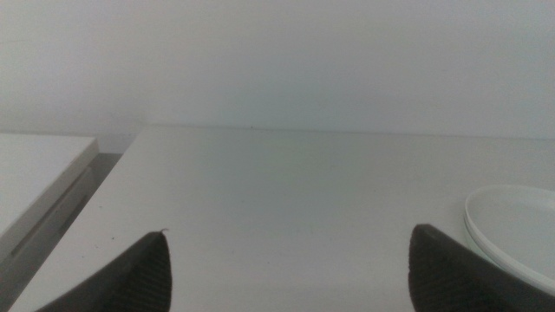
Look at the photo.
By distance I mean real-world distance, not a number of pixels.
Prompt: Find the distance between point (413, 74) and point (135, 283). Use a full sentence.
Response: Going straight from point (413, 74) to point (135, 283) covers 59 cm.

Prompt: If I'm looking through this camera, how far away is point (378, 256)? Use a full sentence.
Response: The distance between the lens and point (378, 256) is 39 cm.

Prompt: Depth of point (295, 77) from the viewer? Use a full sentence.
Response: Point (295, 77) lies at roughly 61 cm from the camera.

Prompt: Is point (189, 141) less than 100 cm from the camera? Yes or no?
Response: yes

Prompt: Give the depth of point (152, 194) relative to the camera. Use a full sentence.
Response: Point (152, 194) is at a depth of 47 cm.

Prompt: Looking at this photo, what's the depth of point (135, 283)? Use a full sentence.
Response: The z-distance from the camera to point (135, 283) is 9 cm.

